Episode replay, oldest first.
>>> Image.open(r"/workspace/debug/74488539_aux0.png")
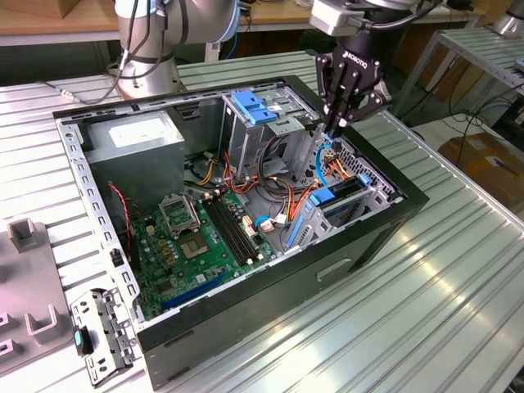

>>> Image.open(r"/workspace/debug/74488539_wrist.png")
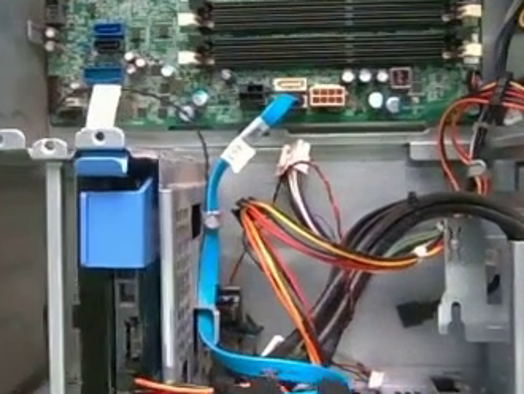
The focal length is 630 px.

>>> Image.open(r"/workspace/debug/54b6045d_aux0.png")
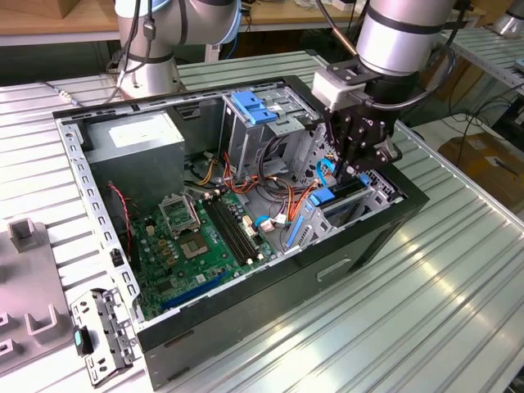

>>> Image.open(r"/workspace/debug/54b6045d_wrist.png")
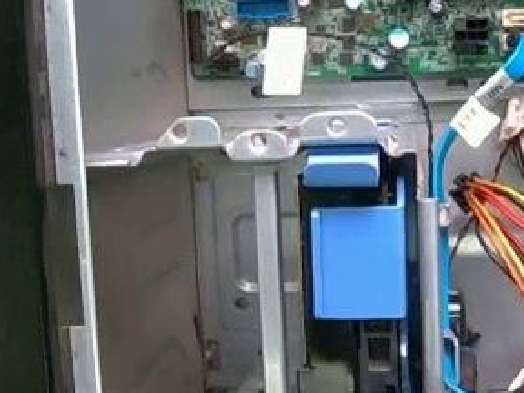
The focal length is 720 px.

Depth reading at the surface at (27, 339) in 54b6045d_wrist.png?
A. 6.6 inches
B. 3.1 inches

A.

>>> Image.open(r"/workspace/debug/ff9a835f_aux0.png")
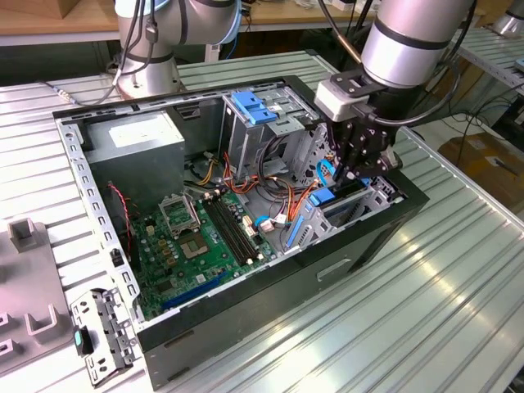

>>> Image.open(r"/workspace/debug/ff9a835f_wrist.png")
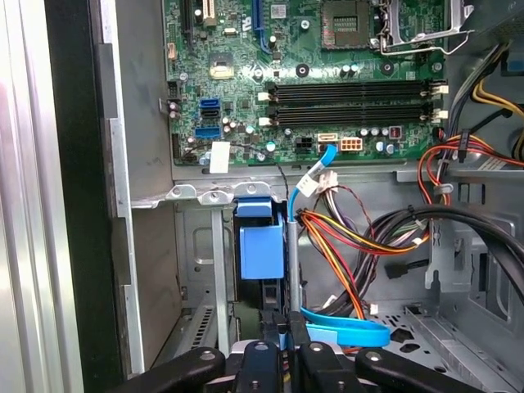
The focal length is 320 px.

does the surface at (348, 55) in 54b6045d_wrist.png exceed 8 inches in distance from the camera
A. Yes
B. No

A.

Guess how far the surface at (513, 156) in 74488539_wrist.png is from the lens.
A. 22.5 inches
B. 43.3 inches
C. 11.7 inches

C.

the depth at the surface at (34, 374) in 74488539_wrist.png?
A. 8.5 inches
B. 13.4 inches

B.

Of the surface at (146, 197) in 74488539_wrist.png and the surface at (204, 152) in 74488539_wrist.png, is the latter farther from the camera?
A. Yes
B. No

A.

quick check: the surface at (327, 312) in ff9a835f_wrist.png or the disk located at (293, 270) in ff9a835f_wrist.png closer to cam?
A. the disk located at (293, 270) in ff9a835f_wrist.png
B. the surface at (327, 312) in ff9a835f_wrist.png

A.

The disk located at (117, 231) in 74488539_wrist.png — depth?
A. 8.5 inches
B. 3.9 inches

A.

